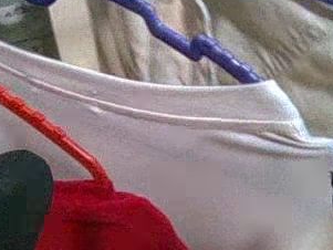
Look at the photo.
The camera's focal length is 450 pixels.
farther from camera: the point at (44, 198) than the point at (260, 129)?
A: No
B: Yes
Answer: A
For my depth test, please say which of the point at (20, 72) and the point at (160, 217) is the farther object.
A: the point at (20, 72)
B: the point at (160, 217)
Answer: A
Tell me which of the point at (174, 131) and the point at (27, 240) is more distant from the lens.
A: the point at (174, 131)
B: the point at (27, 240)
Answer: A
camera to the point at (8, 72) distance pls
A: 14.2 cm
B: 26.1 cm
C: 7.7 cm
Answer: B
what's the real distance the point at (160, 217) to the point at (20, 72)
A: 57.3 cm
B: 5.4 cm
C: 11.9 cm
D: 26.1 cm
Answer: C
